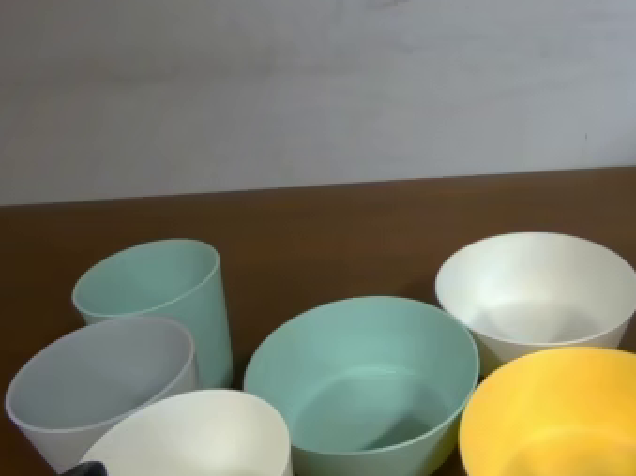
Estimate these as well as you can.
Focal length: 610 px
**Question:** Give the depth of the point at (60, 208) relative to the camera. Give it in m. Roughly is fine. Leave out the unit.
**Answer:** 0.69

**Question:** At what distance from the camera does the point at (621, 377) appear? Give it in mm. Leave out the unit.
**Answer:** 279

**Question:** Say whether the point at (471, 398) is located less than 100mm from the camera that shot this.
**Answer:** Nope

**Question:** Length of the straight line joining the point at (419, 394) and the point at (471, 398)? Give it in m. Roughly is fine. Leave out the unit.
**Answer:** 0.07

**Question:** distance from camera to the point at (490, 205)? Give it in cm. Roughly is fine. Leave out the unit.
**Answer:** 54

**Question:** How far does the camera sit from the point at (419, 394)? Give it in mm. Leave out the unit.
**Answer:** 339

